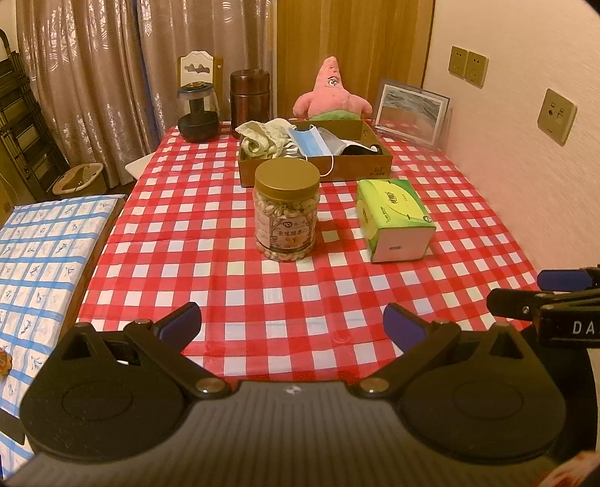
Note to self: check how much farther the pink starfish plush located at [330, 97] is from the camera than the crumpled cloth located at [263, 141]. In centimeters, please. Format: JSON -> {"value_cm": 9.0}
Please identify which of the brown canister located at [249, 97] and the brown cardboard tray located at [360, 167] is nearest the camera. Format: JSON -> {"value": "brown cardboard tray"}
What's the depth of the blue face mask located at [311, 144] in this frame, in centimeters? Format: JSON -> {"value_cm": 63.1}
Could you estimate how much farther the point at [182, 45] is from the camera than the point at [332, 31], in centimeters? Format: JSON -> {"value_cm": 58.9}
how far between the pink starfish plush located at [330, 97] and the green tissue pack located at [392, 219]
In centimeters, please. Format: JSON -> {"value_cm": 46.9}
